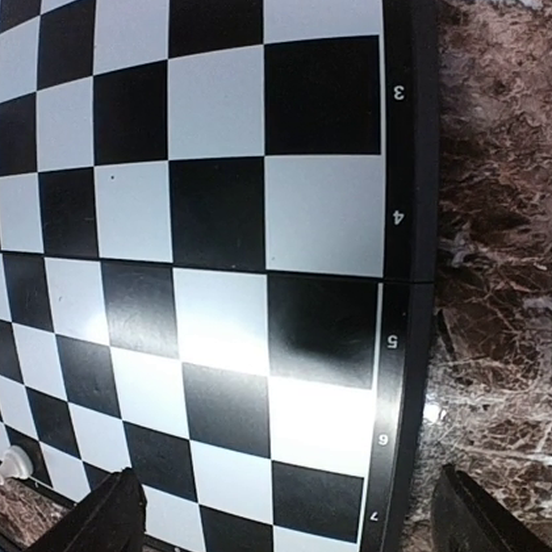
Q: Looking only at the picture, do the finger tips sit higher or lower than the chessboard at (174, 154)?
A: In the picture, the finger tips appear lower than the chessboard at (174, 154).
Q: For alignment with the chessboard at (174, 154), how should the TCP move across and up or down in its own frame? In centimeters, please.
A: Go 3.4 cm to the left and 6.3 cm up.
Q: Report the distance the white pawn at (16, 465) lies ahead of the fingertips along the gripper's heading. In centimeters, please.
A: 6.7 cm more.
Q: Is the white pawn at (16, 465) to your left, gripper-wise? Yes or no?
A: yes
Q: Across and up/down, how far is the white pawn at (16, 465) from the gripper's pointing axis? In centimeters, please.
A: The alignment correction needed for the white pawn at (16, 465) in the gripper's frame is 14.2 cm to the left and 8.8 cm down.
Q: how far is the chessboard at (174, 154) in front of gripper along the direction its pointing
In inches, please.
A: Looks like 2.7 in.
